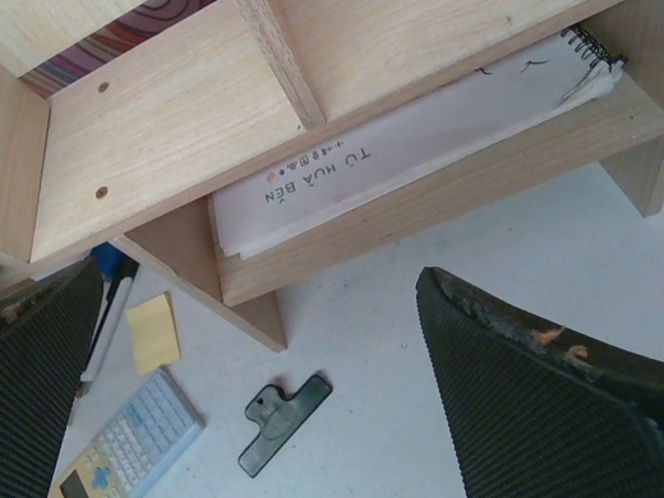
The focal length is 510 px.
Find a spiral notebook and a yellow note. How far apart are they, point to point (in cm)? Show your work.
Spiral notebook: at (565, 70), depth ≈ 32.4 cm
Yellow note: at (151, 319), depth ≈ 54.5 cm
Difference in the image plane ≈ 37.7 cm
Depth difference = 54.5 − 32.4 = 22.1 cm
Straight-line distance = √(difference in the image plane² + depth difference²) = √(37.7² + 22.1²) = 43.7 cm
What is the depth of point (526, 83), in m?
0.332
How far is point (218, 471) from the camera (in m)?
0.439
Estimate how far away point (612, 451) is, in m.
0.067
